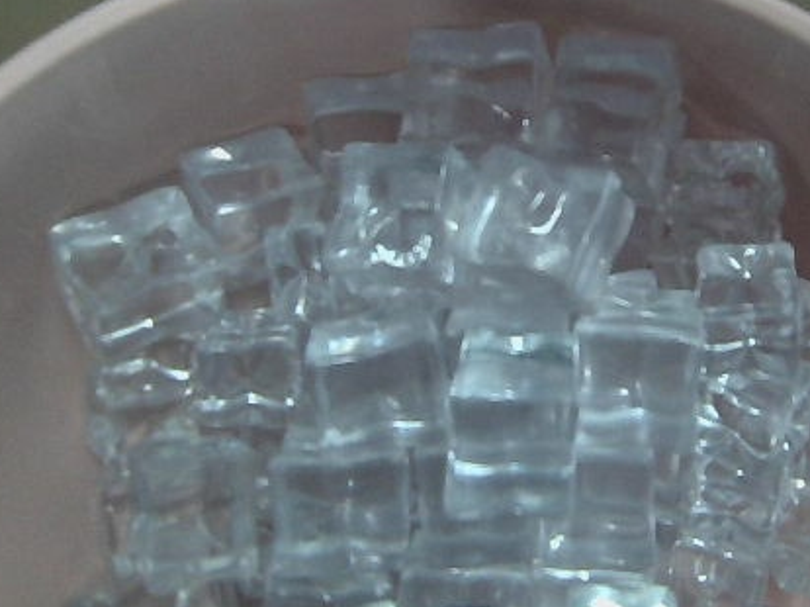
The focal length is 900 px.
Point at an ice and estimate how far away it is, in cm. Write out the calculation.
Location: (480, 83)
Edges: (409, 85), (548, 85)
Size in pixels = 548 - 409 = 139 px
Real size ≈ 2.4 cm
Distance from the camera = focal length · real size / size in pixels = 900 · 2.4 / 139 = 15.5 cm
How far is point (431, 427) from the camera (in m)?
0.165
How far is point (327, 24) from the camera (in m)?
0.144
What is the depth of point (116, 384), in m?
0.177
